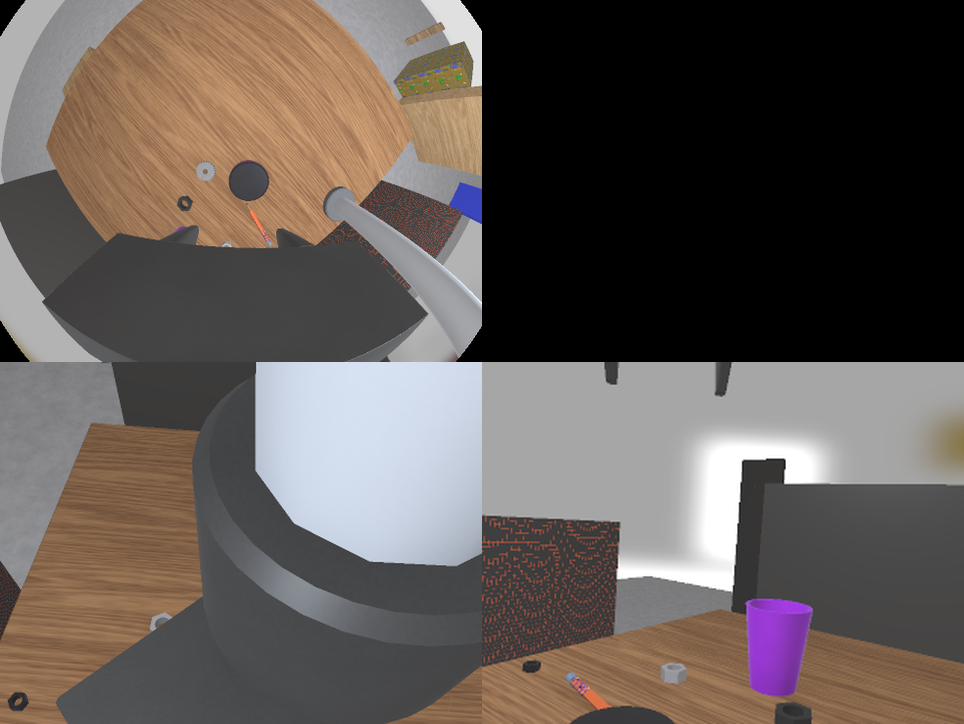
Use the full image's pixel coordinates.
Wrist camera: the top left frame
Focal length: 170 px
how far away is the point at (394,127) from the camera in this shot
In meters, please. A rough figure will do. Approximately 0.36 meters.
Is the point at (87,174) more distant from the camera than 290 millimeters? Yes.
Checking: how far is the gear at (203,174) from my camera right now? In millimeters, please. Approximately 380 millimeters.
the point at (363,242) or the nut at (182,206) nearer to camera The nut at (182,206).
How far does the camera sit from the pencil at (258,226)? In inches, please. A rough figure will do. Approximately 16 inches.
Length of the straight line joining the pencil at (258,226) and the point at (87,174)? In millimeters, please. Approximately 536 millimeters.
